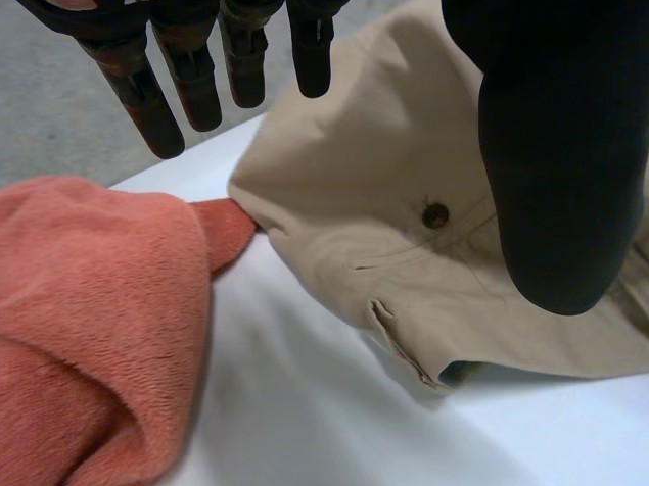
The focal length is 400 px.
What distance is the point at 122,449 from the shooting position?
0.176 meters

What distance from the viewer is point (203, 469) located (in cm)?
17.3

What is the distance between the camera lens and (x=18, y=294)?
0.190 metres

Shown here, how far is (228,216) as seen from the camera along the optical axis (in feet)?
1.011

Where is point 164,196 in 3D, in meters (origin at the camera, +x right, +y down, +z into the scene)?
(-0.118, -0.034, 0.293)

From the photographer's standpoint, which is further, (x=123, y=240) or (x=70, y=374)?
(x=123, y=240)

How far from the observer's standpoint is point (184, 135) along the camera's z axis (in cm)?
68.7

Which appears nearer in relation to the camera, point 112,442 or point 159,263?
point 112,442

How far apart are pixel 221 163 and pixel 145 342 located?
41.9cm

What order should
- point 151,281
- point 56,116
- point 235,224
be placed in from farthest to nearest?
point 56,116, point 235,224, point 151,281

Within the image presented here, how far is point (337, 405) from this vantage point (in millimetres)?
183

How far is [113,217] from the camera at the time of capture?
0.817 ft

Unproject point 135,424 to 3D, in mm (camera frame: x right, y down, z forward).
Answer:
(-86, 82, 180)

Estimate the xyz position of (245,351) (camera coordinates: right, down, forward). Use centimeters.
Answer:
(-4.3, 6.0, 22.1)

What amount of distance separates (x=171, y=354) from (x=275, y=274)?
9.1cm

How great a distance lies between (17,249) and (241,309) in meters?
0.142

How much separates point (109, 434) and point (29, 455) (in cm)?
3.1

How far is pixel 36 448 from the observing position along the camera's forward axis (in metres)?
0.160

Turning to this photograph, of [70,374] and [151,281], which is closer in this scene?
[70,374]

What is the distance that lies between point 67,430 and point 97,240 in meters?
0.104

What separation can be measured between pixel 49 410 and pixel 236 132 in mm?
584

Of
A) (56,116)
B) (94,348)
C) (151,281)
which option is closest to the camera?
(94,348)

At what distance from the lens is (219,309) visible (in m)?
0.252
